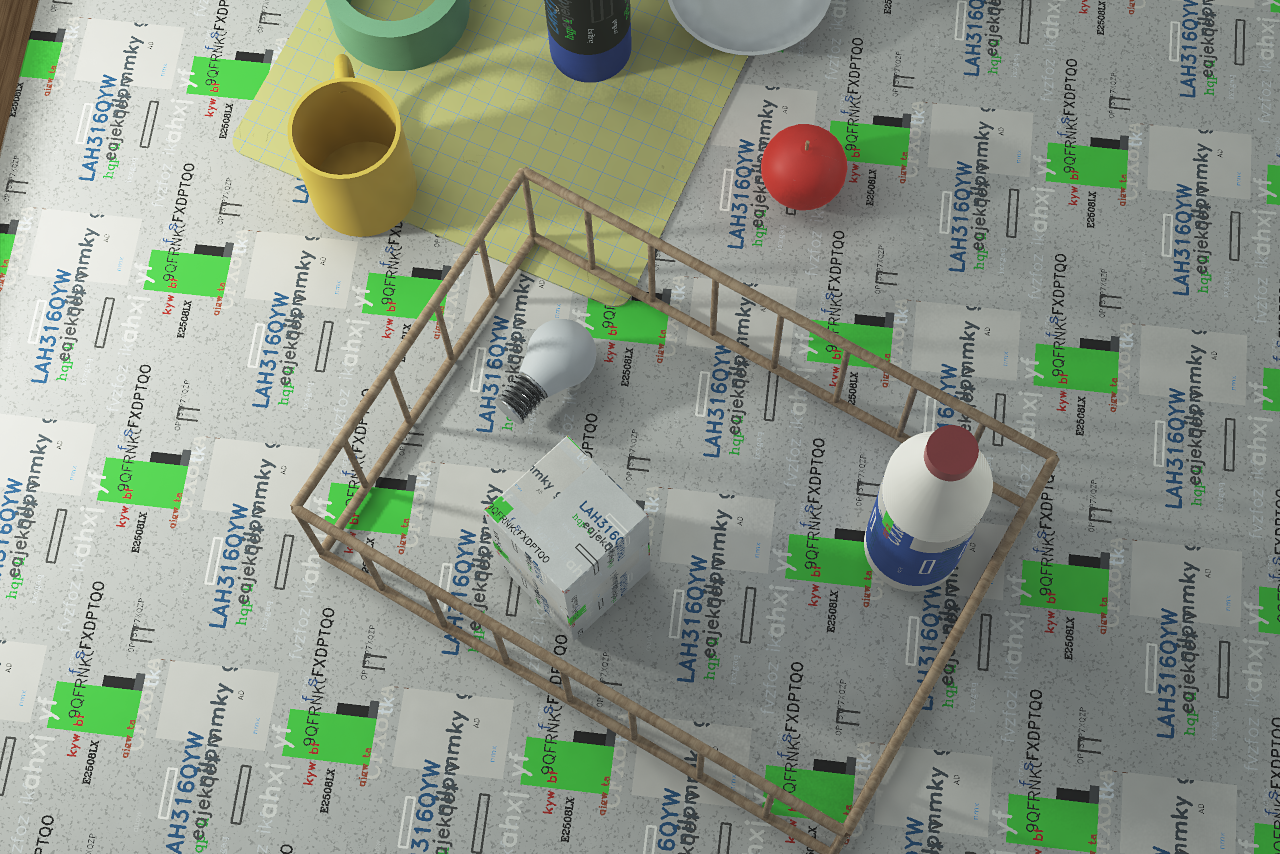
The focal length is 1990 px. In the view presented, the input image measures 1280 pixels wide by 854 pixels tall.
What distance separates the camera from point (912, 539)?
3.974ft

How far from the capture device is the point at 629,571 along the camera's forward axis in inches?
50.40

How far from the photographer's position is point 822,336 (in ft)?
4.141

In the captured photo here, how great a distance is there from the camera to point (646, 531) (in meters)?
1.233

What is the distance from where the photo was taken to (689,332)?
4.539 feet

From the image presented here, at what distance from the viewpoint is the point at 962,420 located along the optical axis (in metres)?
1.359

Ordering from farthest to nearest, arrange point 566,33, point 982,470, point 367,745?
point 566,33 → point 367,745 → point 982,470

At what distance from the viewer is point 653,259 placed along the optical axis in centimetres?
131.2

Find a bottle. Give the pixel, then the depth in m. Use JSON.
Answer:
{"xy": [927, 508], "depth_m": 1.174}

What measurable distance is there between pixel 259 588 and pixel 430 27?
1.357ft

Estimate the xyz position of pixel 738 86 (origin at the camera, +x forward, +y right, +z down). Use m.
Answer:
(1.446, 0.072, -0.248)

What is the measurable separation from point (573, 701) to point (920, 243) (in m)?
0.407

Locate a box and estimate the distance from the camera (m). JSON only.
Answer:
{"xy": [570, 537], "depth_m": 1.200}

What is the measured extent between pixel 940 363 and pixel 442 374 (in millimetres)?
343

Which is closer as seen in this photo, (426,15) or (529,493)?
(529,493)

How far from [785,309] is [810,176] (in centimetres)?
14.1

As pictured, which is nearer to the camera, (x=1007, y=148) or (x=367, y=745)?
(x=367, y=745)

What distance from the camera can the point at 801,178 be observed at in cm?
136.6

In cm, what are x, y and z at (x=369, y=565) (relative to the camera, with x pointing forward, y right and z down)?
(125.5, -17.1, 8.7)
